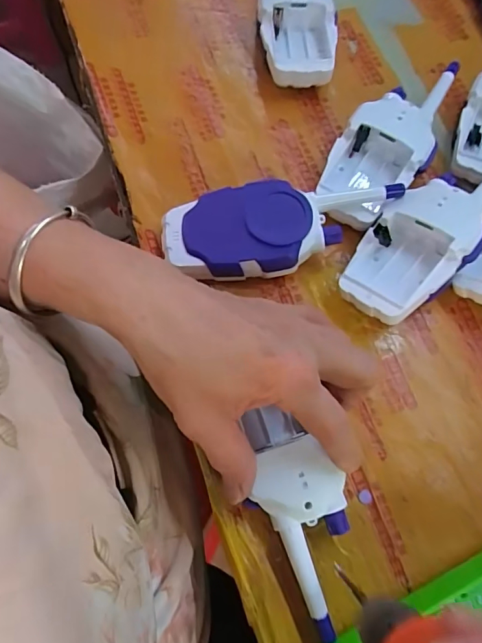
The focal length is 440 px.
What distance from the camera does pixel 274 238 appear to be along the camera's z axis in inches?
11.44

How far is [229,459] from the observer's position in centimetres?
22.9

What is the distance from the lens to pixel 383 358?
0.30 meters

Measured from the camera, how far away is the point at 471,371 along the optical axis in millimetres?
307

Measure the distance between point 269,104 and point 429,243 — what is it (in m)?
0.18

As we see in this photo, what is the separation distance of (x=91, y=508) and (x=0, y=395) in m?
0.07

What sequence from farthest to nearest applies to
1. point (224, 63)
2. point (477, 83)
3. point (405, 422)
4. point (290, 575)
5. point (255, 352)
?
point (224, 63) > point (477, 83) > point (405, 422) > point (290, 575) > point (255, 352)

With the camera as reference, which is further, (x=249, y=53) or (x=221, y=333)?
(x=249, y=53)

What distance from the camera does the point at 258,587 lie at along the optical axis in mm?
257

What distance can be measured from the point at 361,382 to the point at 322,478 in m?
0.06

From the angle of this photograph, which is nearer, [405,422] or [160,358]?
[160,358]

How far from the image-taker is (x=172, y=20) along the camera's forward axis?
41.1cm

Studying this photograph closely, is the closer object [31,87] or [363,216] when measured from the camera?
[363,216]

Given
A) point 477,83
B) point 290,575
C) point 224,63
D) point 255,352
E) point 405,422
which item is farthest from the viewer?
point 224,63

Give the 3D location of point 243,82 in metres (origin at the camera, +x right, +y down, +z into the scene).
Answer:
(0.003, -0.206, 0.382)

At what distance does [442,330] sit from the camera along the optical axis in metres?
0.31

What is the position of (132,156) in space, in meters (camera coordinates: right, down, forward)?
(-0.087, -0.132, 0.356)

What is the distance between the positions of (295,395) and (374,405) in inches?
4.52

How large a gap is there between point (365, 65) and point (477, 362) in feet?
0.90

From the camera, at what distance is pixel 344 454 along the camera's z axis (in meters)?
0.23

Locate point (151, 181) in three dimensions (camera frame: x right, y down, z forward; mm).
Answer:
(-70, -109, 348)

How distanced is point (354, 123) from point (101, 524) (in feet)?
1.02

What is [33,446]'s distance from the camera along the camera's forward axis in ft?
0.62
